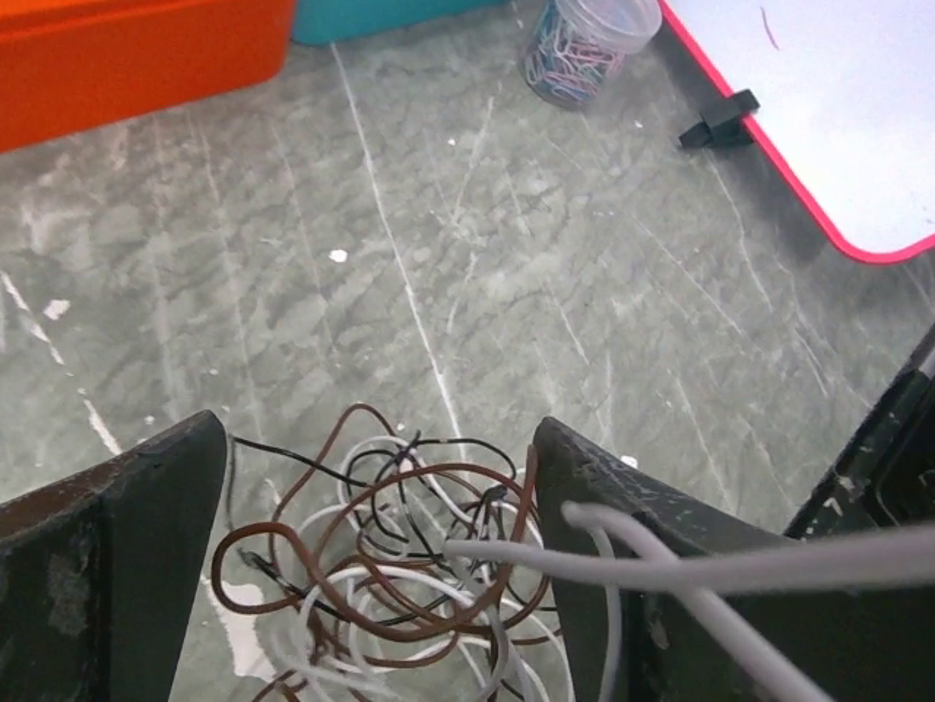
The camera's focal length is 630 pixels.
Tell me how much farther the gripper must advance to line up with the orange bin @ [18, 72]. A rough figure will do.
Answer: 0.13 meters.
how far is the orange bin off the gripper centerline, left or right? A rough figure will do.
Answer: Left: 0.13 meters.
